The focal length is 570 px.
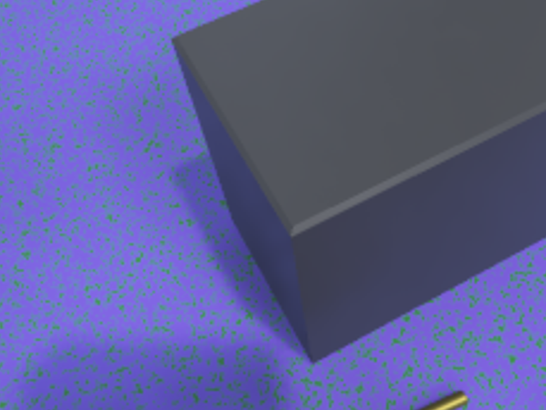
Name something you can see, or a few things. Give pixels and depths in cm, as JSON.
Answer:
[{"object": "block", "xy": [423, 113], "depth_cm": 9.1}]

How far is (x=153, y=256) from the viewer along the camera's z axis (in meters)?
0.162

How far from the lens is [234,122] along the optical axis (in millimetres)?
94

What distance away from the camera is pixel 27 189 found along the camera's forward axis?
17.9 centimetres

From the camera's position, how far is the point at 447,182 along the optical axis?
0.094 meters

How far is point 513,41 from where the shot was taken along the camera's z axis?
9.7cm

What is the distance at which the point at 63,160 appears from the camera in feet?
0.602
